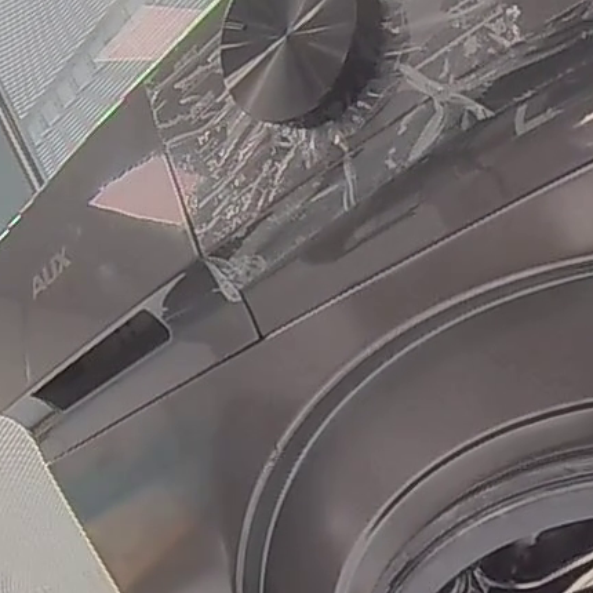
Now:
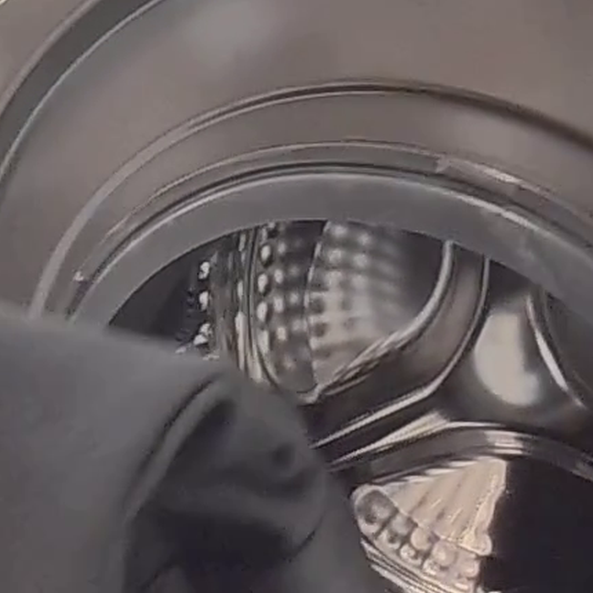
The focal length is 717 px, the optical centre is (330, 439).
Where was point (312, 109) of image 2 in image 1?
out of view
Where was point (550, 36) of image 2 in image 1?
out of view
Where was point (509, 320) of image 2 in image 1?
out of view
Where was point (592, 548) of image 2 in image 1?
out of view
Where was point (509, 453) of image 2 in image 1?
out of view
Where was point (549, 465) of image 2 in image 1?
out of view
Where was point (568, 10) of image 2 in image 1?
out of view
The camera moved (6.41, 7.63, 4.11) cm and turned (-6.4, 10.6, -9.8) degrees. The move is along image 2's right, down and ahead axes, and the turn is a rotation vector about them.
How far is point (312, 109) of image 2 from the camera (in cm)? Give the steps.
In image 1: out of view, so can't triangulate
Depth by eye: about 20.1 cm
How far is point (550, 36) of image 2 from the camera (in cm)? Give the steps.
In image 1: out of view, so can't triangulate
Depth by eye: about 16.2 cm
